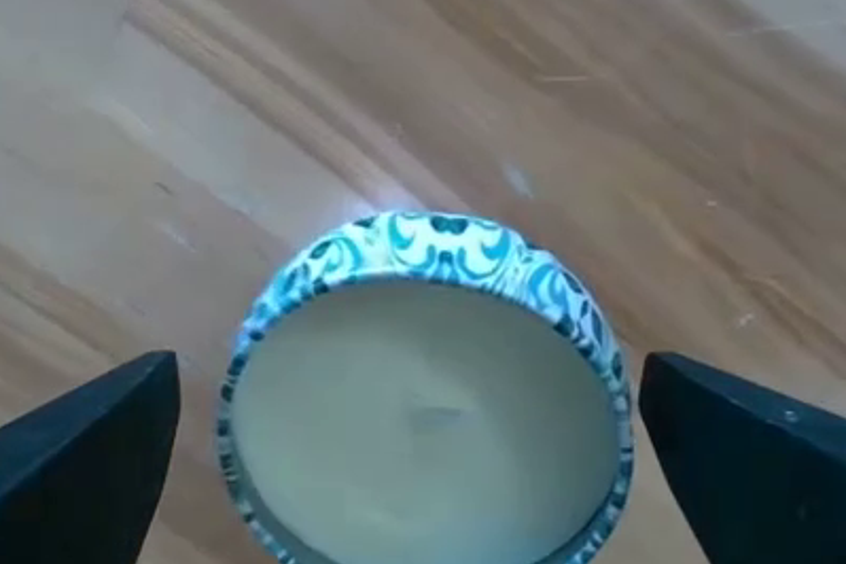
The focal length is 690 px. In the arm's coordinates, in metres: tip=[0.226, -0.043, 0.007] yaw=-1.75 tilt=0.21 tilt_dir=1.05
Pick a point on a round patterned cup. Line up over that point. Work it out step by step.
Round patterned cup: at (437, 249)
Going straight down, the gripper lands at: (427, 377)
Gap right in the picture ≈ 0.002 m
Gap up in the picture ≈ 0.023 m
Picture right, in the arm's axes = (cos(yaw), sin(yaw)) = (cos(-1.75), sin(-1.75)) = (-0.178, -0.984)
Picture up, in the arm's axes = (-sin(yaw), cos(yaw)) = (0.984, -0.178)
Move = gap right × picture right + gap up × picture up = 0.002 × (-0.178, -0.984) + 0.023 × (0.984, -0.178) = (0.022, -0.006) m
Target = tip + move = (0.226, -0.043) + (0.022, -0.006) = (0.248, -0.049) m
Length of the move = √(0.022² + (-0.006)²) = 0.023 m
Lined up already (within 0.02 m)? 0.023 ≥ 0.02, so no
